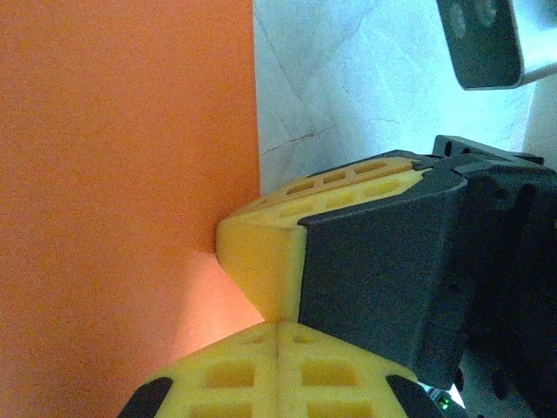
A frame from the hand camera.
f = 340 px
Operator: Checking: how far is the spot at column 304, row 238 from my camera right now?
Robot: 81 millimetres.
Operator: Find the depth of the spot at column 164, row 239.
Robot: 100 millimetres.
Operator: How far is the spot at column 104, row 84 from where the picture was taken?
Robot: 77 millimetres.
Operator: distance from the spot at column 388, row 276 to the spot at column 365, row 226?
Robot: 14 millimetres.
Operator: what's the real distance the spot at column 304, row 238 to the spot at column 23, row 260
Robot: 65 millimetres.
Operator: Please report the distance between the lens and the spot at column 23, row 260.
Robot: 77 millimetres.
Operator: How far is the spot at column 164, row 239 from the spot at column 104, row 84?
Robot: 44 millimetres.
